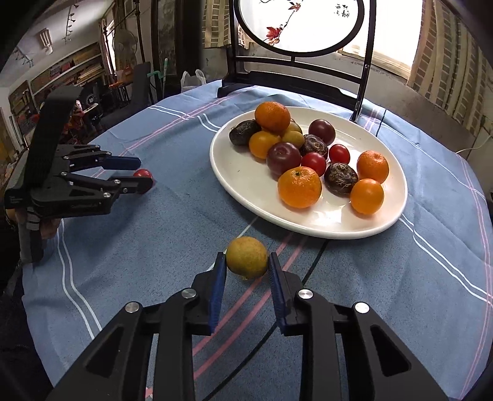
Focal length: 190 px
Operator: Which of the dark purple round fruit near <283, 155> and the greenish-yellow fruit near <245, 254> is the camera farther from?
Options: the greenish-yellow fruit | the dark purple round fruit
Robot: the dark purple round fruit
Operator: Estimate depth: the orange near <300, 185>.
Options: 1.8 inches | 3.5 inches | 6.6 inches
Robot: 6.6 inches
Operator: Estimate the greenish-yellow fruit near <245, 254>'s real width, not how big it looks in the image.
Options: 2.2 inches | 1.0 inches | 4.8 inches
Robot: 1.0 inches
